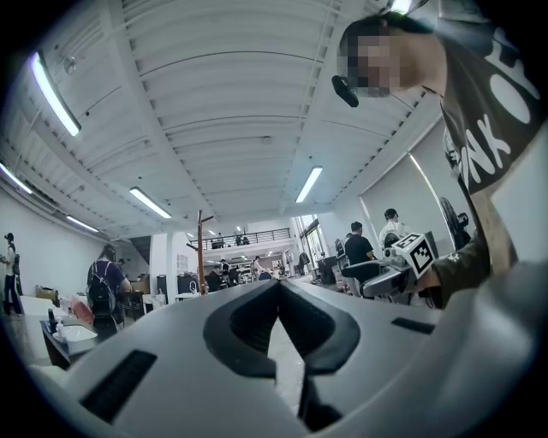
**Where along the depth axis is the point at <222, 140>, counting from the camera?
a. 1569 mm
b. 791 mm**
a. 1569 mm

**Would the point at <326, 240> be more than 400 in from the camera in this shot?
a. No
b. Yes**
a. No

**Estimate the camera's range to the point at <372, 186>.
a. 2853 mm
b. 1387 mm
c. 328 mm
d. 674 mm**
a. 2853 mm

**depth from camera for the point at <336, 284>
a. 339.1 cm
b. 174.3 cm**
a. 339.1 cm

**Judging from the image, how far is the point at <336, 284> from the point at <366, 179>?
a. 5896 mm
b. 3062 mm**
b. 3062 mm

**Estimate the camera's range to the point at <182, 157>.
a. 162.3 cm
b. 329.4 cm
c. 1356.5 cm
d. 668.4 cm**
a. 162.3 cm

